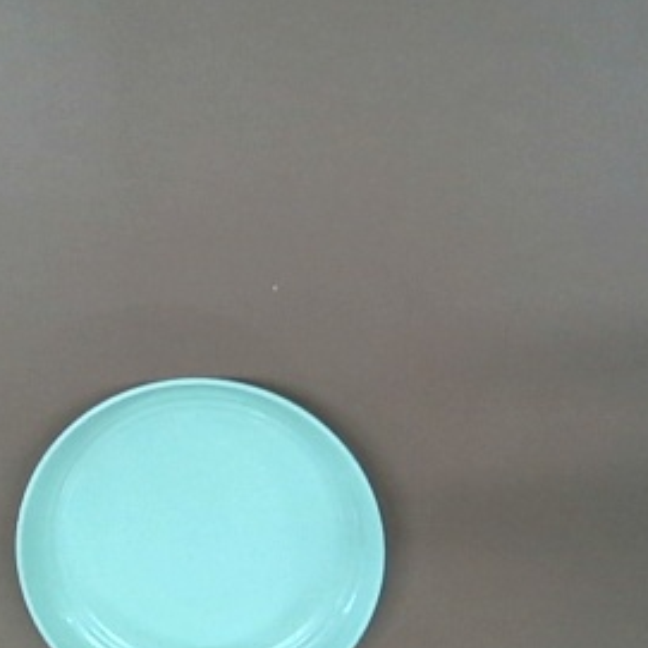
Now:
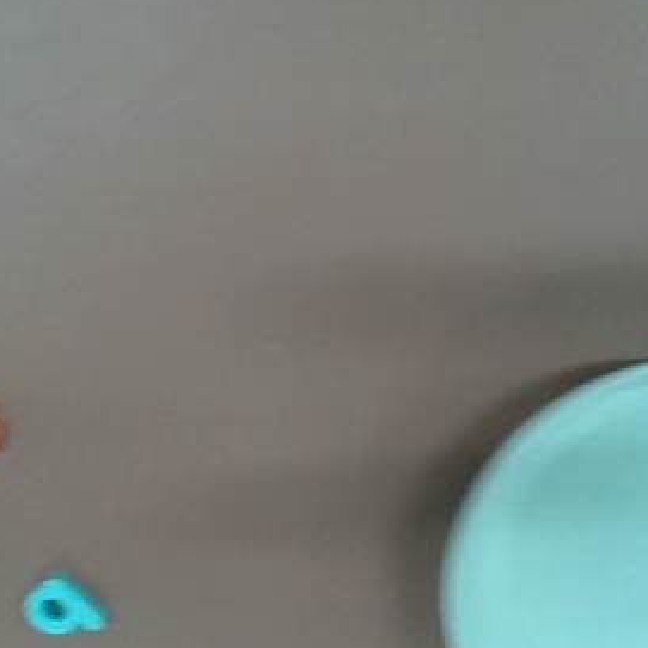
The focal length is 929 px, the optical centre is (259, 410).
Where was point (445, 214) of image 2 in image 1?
[14, 263]
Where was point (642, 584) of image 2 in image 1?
[193, 562]
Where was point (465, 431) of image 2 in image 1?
[43, 433]
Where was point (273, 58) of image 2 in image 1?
out of view
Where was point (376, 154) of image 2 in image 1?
out of view
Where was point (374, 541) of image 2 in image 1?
out of view
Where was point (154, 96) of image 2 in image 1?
out of view
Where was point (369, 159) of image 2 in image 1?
out of view
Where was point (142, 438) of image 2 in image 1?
out of view
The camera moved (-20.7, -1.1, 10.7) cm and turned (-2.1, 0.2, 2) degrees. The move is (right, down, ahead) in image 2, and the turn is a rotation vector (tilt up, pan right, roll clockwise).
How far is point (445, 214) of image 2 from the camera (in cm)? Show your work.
In image 1: (14, 263)
Lens distortion: small
Without the rotation = (14, 263) rotated by (2.1, -0.2, -2) degrees = (3, 237)
Disparity in x = 3 - 445 = -442 px
Pixels from centre = 3 - 259 = -256 px
Depth = (focal length * move right - pixels from centre * move ahead) / disparity = (929 * (-20.7) - (-256) * 10.7) / (-442) = (-19230.3 - (-2739.2)) / (-442) = -16491.1 / (-442) = 37.3 cm
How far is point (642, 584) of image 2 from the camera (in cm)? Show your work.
In image 1: (193, 562)
Lens distortion: small
Without the rotation = (193, 562) rotated by (2.1, -0.2, -2) degrees = (195, 530)
Disparity in x = 195 - 642 = -447 px
Pixels from centre = 195 - 259 = -64 px
Depth = (focal length * move right - pixels from centre * move ahead) / disparity = (929 * (-20.7) - (-64) * 10.7) / (-447) = (-19230.3 - (-684.8)) / (-447) = -18545.5 / (-447) = 41.5 cm
